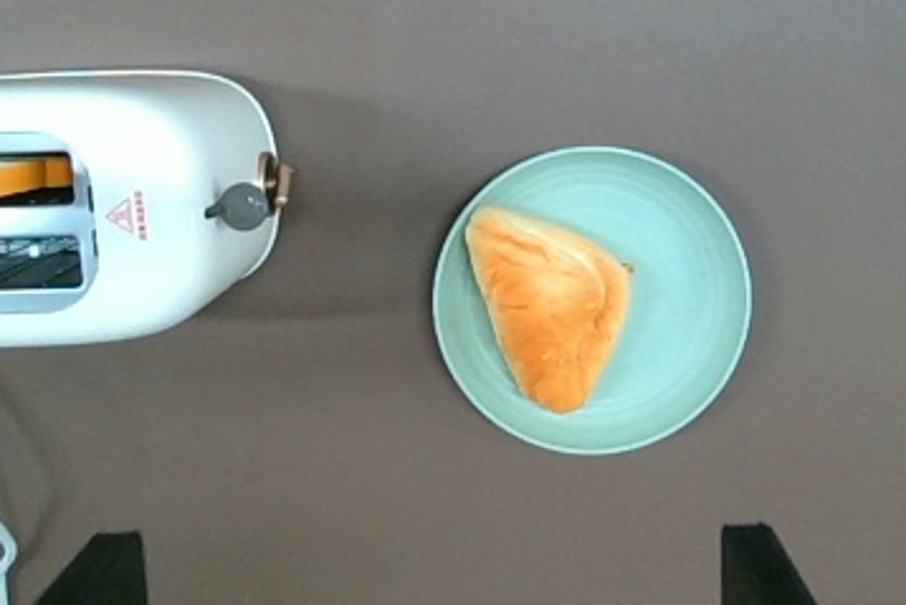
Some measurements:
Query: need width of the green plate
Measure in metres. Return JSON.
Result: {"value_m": 0.200}
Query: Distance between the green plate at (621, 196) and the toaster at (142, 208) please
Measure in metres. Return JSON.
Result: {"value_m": 0.289}
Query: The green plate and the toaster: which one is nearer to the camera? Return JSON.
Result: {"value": "toaster"}
